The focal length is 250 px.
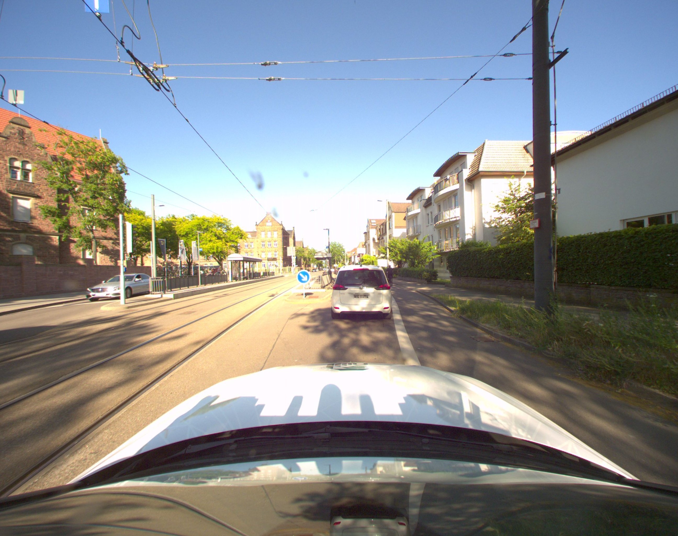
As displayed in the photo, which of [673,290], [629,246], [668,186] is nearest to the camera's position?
[673,290]

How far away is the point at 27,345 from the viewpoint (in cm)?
571

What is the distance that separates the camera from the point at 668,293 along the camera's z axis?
19.4ft

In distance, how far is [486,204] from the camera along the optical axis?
20.6m

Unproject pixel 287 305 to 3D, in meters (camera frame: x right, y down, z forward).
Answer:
(-2.36, 1.59, 10.56)

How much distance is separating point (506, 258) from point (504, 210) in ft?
26.6

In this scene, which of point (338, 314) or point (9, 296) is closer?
point (338, 314)

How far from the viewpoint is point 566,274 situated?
841 centimetres

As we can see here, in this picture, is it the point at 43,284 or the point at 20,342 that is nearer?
the point at 20,342

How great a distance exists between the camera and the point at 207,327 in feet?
22.8

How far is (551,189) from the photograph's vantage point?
5.63 meters

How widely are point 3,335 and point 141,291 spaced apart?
33.7 feet

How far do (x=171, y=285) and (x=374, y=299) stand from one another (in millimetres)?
16033

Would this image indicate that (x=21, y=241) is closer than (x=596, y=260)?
No

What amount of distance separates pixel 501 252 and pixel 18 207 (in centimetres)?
4372

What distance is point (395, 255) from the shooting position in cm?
3168

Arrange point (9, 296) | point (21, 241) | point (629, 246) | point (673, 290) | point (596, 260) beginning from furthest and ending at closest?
1. point (21, 241)
2. point (9, 296)
3. point (596, 260)
4. point (629, 246)
5. point (673, 290)

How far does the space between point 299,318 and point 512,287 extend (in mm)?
9206

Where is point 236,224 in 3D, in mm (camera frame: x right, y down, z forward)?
(-22977, -8736, 54163)

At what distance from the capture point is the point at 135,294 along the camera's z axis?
15.5 m

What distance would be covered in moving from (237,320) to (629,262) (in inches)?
431

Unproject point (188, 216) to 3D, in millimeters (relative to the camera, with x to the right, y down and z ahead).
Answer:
(-33504, -10644, 54707)

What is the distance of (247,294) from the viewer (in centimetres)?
1629
